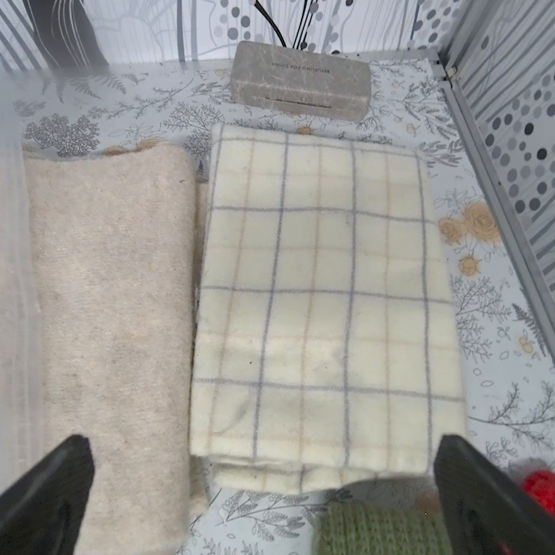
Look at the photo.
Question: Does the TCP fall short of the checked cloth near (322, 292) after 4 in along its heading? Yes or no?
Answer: Yes

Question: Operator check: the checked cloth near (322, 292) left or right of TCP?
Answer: Hmm, right.

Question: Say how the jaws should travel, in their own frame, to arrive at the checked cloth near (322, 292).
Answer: Go 1.8 in right, 2.6 in down and 7.1 in forward.

